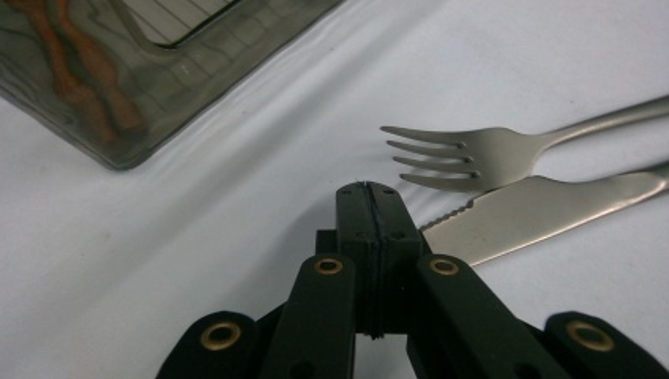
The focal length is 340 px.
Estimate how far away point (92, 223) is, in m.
0.118
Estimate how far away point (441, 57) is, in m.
0.141
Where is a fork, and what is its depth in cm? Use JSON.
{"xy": [488, 155], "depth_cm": 12.1}
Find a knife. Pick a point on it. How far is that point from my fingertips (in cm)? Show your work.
Where the fingertips would meet: at (363, 212), depth: about 11.4 cm
Knife: at (535, 209), depth: about 11.6 cm
Ahead = object depth - fingertip depth = 11.6 - 11.4 = 0.2 cm
Right of the fingertips: about 5.9 cm
Down from the fingertips: about -0.1 cm
Distance = sqrt(ahead^2 + right^2 + down^2) = sqrt(0.2^2 + 5.9^2 + (-0.1)^2) = 5.9 cm
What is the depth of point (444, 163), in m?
0.120
